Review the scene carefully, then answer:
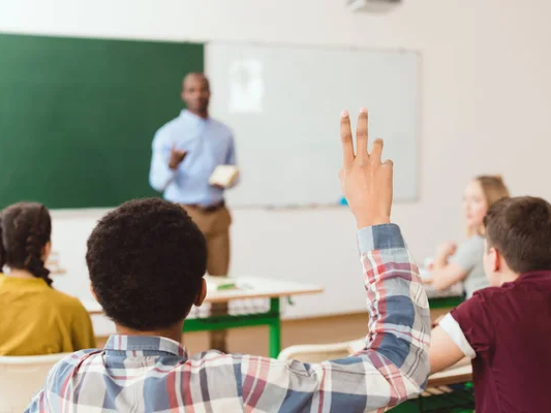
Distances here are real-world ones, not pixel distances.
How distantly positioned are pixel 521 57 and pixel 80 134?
13.4ft

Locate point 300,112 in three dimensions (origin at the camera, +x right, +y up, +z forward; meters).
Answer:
(0.20, 0.78, 5.23)

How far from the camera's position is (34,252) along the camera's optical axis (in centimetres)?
209

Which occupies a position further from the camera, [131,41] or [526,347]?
[131,41]

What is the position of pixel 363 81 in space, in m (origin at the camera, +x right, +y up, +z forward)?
(0.75, 1.07, 5.42)

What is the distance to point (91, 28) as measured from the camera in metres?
4.56

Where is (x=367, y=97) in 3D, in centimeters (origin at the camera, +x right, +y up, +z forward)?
(79, 94, 547)

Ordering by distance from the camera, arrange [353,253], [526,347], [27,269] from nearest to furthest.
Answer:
[526,347]
[27,269]
[353,253]

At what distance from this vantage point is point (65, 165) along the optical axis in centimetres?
453

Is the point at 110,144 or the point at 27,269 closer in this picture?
the point at 27,269

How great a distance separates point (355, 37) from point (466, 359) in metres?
3.83

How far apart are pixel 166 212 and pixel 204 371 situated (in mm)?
215

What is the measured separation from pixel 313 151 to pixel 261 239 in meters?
0.86

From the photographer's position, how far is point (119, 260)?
32.2 inches

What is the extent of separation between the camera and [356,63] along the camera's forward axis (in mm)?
5374

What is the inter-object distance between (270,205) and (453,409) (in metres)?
3.27

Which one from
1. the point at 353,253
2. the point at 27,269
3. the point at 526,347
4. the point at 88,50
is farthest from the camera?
the point at 353,253

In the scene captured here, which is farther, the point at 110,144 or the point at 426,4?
the point at 426,4

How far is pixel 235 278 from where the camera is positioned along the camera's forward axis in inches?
134

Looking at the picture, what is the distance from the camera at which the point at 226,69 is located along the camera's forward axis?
4942 mm

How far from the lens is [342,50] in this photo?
17.4ft

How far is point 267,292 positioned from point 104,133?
2.19 m

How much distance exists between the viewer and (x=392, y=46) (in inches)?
216
